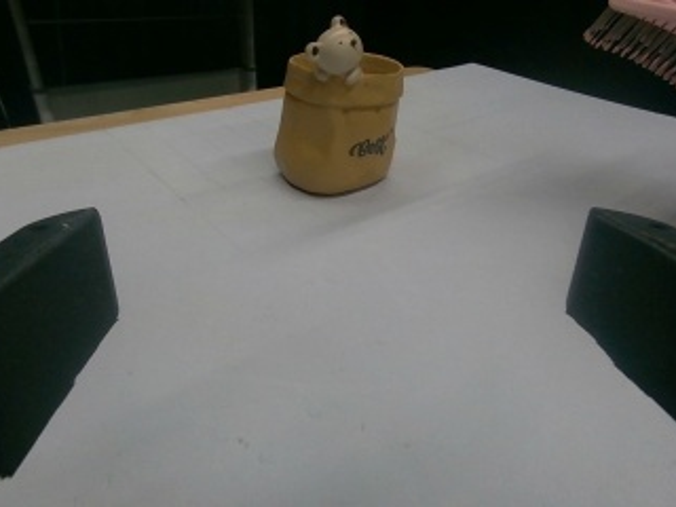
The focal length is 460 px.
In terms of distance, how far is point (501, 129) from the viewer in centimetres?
44.8

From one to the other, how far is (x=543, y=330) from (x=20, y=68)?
1.631 meters

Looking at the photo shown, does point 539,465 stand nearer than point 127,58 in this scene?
Yes

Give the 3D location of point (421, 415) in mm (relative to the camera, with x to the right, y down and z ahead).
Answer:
(31, 60, 172)

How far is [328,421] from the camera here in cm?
16.6

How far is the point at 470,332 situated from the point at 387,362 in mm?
45

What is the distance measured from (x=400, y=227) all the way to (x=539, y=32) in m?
1.080

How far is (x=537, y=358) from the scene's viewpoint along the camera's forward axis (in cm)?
20.2

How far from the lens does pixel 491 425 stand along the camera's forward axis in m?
0.171

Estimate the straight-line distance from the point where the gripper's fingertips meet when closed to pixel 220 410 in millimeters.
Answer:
96

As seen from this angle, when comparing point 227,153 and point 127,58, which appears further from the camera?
point 127,58

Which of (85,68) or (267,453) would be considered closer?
(267,453)

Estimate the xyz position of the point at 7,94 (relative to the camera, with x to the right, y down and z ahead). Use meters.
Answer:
(-0.999, -0.482, 1.335)

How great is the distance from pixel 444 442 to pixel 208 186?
22.5 centimetres

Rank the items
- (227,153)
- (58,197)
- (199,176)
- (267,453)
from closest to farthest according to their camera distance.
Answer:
(267,453) → (58,197) → (199,176) → (227,153)

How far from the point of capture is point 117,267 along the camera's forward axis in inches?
9.07

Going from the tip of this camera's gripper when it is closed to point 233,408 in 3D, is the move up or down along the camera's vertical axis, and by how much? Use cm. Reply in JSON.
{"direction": "down", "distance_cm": 6.2}

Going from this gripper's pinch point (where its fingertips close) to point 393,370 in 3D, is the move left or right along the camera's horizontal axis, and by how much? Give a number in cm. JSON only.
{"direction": "right", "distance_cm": 2.2}

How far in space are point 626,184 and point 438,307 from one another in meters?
0.237

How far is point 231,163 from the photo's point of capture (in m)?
0.344

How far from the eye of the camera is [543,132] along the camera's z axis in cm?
45.1

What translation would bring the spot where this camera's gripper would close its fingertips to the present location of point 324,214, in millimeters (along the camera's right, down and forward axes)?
(-9, -20, 182)

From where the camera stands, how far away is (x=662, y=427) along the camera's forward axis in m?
0.177

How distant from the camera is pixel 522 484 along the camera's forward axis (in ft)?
0.501

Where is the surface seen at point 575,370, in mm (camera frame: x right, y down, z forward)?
(101, 50, 198)

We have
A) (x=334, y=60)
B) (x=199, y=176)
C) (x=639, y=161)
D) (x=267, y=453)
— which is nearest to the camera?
(x=267, y=453)

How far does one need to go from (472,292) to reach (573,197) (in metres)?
0.156
